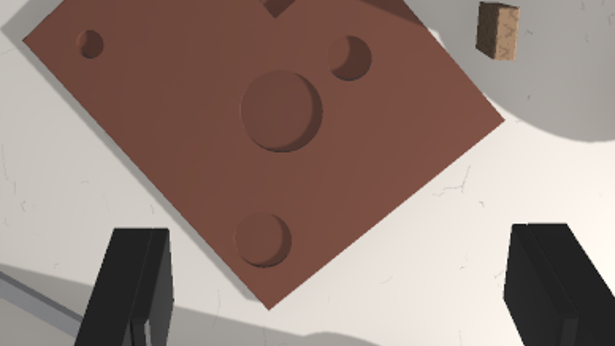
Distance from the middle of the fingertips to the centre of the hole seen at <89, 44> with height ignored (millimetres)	145
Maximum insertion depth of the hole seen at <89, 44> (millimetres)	7
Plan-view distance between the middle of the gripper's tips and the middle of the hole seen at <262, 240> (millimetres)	118
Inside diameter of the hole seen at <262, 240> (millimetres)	33
